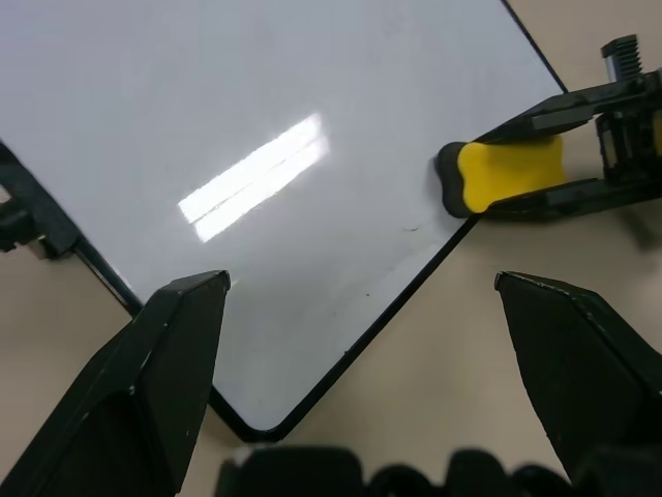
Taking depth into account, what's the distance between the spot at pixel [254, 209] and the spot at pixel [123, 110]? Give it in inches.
2.2 inches.
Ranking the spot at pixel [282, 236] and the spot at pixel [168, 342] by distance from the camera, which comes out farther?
The spot at pixel [282, 236].
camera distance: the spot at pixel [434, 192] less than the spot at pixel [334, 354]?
No.
